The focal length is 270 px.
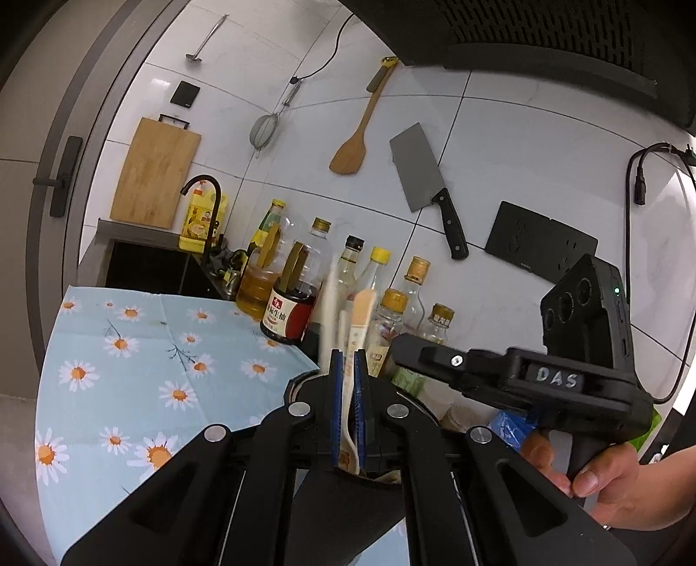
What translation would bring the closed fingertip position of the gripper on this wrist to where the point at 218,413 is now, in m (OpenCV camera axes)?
(-0.162, 0.116, 0.149)

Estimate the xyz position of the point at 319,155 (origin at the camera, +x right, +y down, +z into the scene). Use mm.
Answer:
(-83, -370, 662)

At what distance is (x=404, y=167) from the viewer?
0.478 metres

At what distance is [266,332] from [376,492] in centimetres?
47.6

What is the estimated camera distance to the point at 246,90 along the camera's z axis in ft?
2.516

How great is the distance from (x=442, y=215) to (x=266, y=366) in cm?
38.9

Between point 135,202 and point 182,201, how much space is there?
0.185 m

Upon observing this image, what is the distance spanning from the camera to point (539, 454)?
108 millimetres

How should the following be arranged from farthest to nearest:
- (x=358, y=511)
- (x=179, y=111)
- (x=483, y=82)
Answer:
(x=179, y=111)
(x=483, y=82)
(x=358, y=511)

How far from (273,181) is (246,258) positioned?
29.4 centimetres

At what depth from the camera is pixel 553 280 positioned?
30.5 centimetres

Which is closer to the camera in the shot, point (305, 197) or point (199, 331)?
point (199, 331)

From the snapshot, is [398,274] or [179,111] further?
[179,111]

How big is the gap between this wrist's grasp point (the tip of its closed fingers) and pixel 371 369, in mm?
260

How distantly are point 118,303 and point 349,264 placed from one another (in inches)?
17.93

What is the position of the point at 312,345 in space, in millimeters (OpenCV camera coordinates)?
(-71, 103, 508)

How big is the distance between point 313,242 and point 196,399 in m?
0.359

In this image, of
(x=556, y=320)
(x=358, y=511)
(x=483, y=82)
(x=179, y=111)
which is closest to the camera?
(x=358, y=511)

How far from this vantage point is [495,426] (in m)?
0.296

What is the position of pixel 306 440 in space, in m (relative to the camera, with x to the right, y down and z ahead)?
(-0.013, 0.045, 0.071)

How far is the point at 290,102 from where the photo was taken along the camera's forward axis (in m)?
0.818

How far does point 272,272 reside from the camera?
22.59 inches

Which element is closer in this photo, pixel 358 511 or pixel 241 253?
pixel 358 511

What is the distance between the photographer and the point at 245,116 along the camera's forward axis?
82.5cm

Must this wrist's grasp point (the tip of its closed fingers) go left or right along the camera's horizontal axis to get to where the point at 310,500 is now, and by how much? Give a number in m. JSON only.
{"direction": "left", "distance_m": 0.019}

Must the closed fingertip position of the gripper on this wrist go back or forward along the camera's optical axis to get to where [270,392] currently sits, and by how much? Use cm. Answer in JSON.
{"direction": "forward", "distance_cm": 23.6}

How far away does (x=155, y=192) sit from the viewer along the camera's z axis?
713mm
